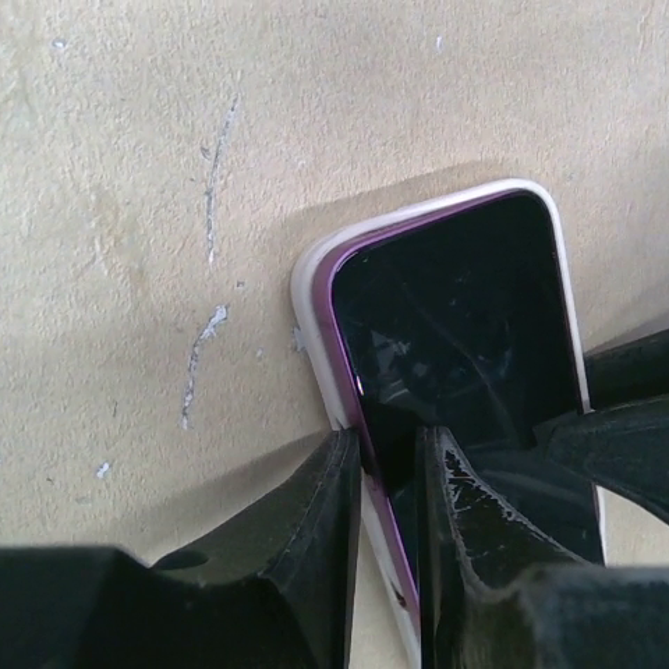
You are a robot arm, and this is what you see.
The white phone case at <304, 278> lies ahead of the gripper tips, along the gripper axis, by 0.025 metres.
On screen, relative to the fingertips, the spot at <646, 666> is lower.
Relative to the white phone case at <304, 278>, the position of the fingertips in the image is lower.
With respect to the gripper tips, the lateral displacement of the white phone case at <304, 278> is 0.021 metres left.
